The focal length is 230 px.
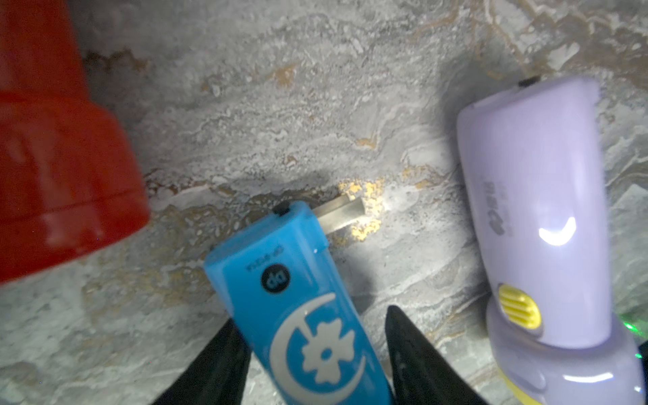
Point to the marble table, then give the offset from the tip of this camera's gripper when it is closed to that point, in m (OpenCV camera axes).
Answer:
[280, 105], offset (-0.013, -0.078, -0.017)

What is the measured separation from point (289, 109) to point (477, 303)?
0.124 metres

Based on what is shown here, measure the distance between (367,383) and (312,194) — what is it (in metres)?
0.058

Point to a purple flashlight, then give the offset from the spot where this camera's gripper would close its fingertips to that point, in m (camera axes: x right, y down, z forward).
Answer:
(537, 210), offset (0.071, -0.045, -0.022)

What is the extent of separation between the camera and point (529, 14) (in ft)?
0.283

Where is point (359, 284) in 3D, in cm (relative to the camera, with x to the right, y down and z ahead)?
(1.7, 3.8, 9.9)

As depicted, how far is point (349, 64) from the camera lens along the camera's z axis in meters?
0.079

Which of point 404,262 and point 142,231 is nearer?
point 142,231

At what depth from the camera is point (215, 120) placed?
75 mm

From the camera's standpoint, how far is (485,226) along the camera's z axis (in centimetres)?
8.7

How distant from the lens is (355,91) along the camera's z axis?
81mm

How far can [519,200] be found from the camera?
7.6 cm

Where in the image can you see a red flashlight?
[52,158]

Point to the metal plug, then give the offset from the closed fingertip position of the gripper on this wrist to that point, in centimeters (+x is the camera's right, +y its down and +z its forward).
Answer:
[338, 213], offset (0.7, -4.2, -0.8)

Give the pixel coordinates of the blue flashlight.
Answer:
[304,316]

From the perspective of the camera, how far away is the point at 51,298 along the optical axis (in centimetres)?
7.9

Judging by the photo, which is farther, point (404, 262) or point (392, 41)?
point (404, 262)

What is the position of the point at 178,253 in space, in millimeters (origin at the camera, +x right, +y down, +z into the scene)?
(-52, 21, 83)

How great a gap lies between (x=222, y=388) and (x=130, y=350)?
4.7cm

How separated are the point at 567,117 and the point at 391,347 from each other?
0.304 feet

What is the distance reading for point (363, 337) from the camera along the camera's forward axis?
65 millimetres

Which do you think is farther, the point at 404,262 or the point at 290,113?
the point at 404,262
